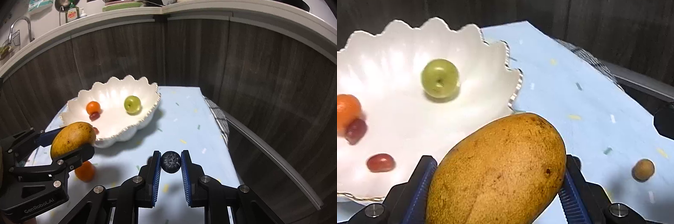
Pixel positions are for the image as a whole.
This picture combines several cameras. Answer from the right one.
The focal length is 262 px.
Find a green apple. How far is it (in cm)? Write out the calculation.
Location: (439, 78)
Edges: (440, 58), (440, 101)
Span in the image = 101 − 58 = 43 px
True span ≈ 5.2 cm
Depth = focal length × true span ÷ span in the image = 262 × 5.2 ÷ 43 = 31.7 cm
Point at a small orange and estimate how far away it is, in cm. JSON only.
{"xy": [343, 112], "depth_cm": 25.7}
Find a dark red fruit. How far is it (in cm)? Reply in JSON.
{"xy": [357, 130], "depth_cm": 26.6}
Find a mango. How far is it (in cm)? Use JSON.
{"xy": [495, 191], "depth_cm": 8.7}
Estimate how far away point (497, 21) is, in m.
0.574
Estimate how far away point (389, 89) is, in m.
0.342
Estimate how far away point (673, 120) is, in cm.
13.0
